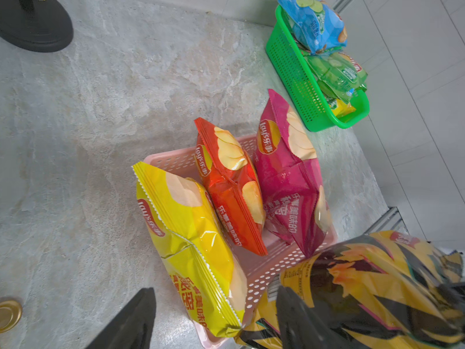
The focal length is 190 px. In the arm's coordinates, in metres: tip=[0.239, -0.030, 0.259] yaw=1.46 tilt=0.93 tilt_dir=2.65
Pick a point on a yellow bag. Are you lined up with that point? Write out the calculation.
Yellow bag: pixel (203, 267)
Going straight down, the gripper lands at: (145, 273)
Gap right in the picture ≈ 0.023 m
Gap up in the picture ≈ 0.010 m
Picture right, in the arm's axes = (cos(yaw), sin(yaw)) = (cos(1.46), sin(1.46)) = (0.111, 0.994)
Picture up, in the arm's axes = (-sin(yaw), cos(yaw)) = (-0.994, 0.111)
Move = gap right × picture right + gap up × picture up = 0.023 × (0.111, 0.994) + 0.010 × (-0.994, 0.111) = (-0.007, 0.024) m
Goal = tip + move = (0.239, -0.030) + (-0.007, 0.024) = (0.232, -0.006) m
Length of the move = √((-0.007)² + 0.024²) = 0.025 m
Lined up (within 0.02 m)? 0.025 ≥ 0.02, so no
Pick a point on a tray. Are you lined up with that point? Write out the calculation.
Tray: pixel (175, 161)
Going straight down, the gripper lands at: (145, 273)
Gap right in the picture ≈ 0.016 m
Gap up in the picture ≈ 0.151 m
Picture right, in the arm's axes = (cos(yaw), sin(yaw)) = (cos(1.46), sin(1.46)) = (0.111, 0.994)
Picture up, in the arm's axes = (-sin(yaw), cos(yaw)) = (-0.994, 0.111)
Move = gap right × picture right + gap up × picture up = 0.016 × (0.111, 0.994) + 0.151 × (-0.994, 0.111) = (-0.148, 0.033) m
Goal = tip + move = (0.239, -0.030) + (-0.148, 0.033) = (0.091, 0.003) m
Length of the move = √((-0.148)² + 0.033²) = 0.152 m
Lined up (within 0.02 m)? 0.152 ≥ 0.02, so no
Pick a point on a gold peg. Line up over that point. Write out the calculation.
Gold peg: pixel (3, 316)
Going straight down, the gripper lands at: (145, 273)
Gap right in the picture ≈ -0.149 m
Gap up in the picture ≈ -0.038 m
Picture right, in the arm's axes = (cos(yaw), sin(yaw)) = (cos(1.46), sin(1.46)) = (0.111, 0.994)
Picture up, in the arm's axes = (-sin(yaw), cos(yaw)) = (-0.994, 0.111)
Move = gap right × picture right + gap up × picture up = -0.149 × (0.111, 0.994) + (-0.038) × (-0.994, 0.111) = (0.021, -0.152) m
Goal = tip + move = (0.239, -0.030) + (0.021, -0.152) = (0.260, -0.182) m
Length of the move = √(0.021² + (-0.152)²) = 0.153 m
Lined up already (within 0.02 m)? 0.153 ≥ 0.02, so no
